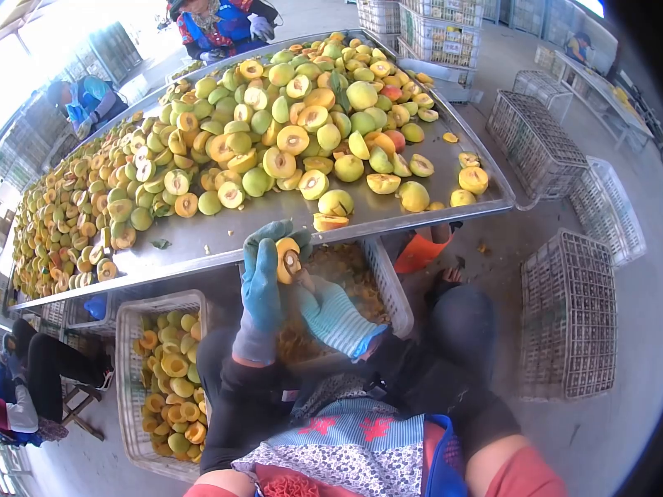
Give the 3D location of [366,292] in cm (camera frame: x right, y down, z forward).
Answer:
(9.4, 11.8, 67.6)

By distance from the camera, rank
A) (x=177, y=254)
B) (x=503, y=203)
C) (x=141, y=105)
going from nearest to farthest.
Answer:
1. (x=503, y=203)
2. (x=177, y=254)
3. (x=141, y=105)

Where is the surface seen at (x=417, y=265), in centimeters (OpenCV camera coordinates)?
(26.4, 5.0, 74.6)

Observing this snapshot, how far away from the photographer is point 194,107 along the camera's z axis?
0.498 m

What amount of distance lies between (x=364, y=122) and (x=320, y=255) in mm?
458

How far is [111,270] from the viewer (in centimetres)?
45.6

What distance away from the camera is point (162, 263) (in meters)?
0.482

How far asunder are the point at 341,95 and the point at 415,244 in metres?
0.405

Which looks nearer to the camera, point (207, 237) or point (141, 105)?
point (207, 237)

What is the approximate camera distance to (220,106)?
51.8 cm

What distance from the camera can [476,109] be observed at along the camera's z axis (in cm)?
115.0

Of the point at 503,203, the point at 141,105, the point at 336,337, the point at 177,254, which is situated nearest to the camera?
the point at 336,337

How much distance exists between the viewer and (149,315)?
0.651 metres

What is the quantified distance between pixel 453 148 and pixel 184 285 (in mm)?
1154

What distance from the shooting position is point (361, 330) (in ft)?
0.988

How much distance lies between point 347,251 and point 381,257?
0.884 feet

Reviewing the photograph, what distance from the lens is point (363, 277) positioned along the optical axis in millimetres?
735

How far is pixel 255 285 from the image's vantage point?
27.9 centimetres

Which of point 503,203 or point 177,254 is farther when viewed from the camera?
point 177,254

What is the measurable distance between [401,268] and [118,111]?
1991 millimetres

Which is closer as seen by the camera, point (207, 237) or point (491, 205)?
point (491, 205)

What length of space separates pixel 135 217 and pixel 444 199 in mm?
731

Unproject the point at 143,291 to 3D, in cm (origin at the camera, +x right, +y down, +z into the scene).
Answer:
(-75.9, 17.1, 81.7)
